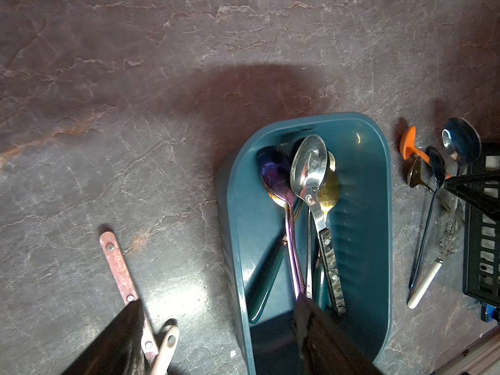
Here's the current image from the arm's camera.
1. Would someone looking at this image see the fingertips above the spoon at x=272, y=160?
no
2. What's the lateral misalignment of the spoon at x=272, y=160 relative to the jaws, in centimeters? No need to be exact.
right by 5
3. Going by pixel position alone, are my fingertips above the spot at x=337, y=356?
yes
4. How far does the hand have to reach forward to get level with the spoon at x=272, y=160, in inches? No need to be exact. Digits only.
6
